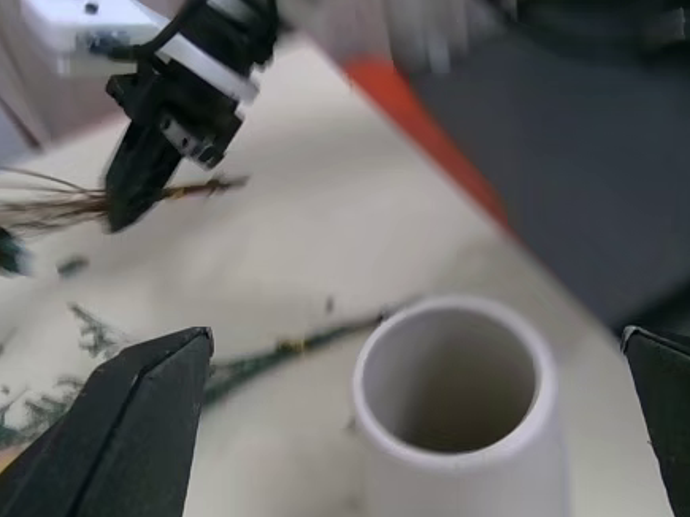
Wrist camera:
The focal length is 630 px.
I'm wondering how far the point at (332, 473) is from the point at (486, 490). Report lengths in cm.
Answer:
15.0
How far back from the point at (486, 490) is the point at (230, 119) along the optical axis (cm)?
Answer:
17.5
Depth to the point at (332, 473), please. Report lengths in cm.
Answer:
30.0
